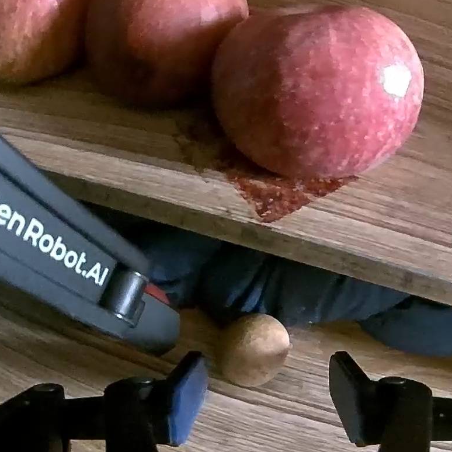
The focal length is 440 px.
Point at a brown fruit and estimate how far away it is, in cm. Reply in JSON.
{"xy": [256, 348], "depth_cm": 15.5}
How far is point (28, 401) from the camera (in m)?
0.079
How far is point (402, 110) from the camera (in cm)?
11.8
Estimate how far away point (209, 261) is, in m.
0.171
